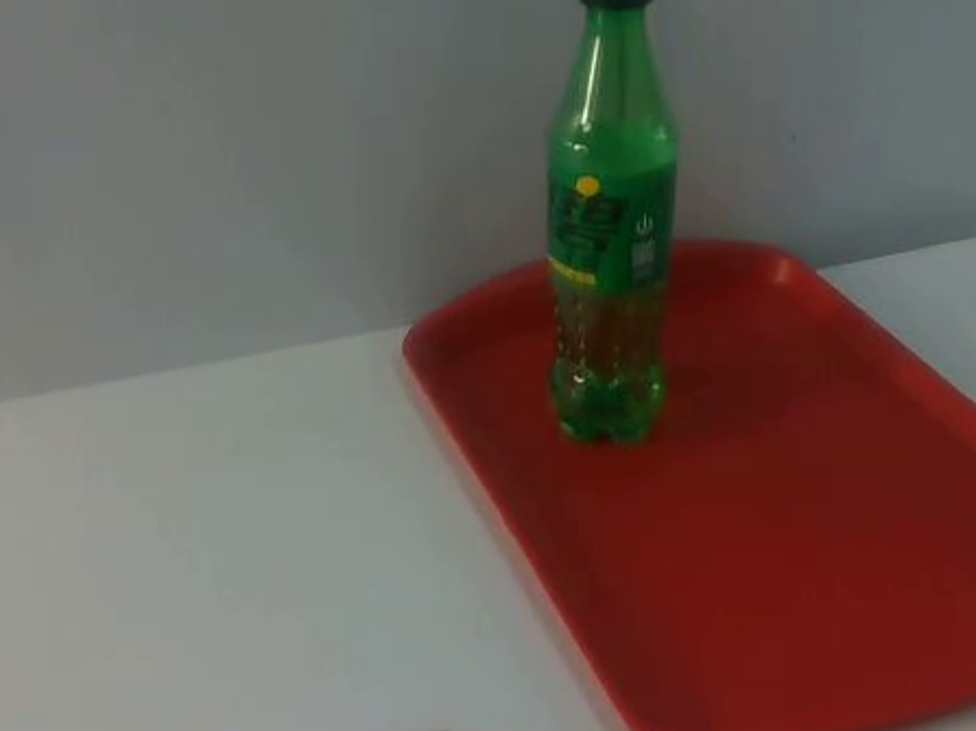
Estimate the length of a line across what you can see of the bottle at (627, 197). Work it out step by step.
Real size ~ 5.6 cm
Edge pixels: (549, 197), (673, 197)
Size in pixels = 673 - 549 = 124 px
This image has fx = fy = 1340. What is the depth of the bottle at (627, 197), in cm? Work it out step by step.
Depth = focal length * real size / size in pixels = 1340 * 5.6 / 124 = 60.5 cm
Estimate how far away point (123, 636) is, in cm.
58.4
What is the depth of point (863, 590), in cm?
59.4
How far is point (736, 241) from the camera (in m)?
0.811
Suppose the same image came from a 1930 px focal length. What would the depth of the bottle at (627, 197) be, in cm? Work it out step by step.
Depth = focal length * real size / size in pixels = 1930 * 5.6 / 124 = 87.2 cm
